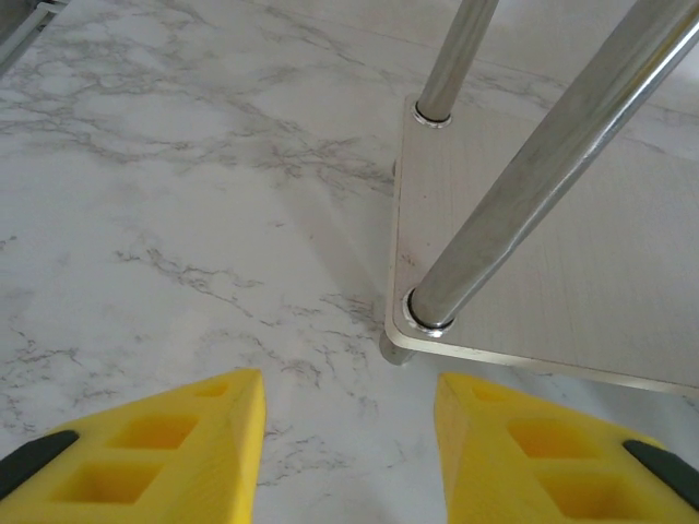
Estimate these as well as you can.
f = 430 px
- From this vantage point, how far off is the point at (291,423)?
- 25.1 cm.
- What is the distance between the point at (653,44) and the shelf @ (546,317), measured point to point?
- 17.5 cm.
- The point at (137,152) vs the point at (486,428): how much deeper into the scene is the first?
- 26.3 cm.
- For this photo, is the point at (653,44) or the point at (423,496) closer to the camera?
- The point at (653,44).
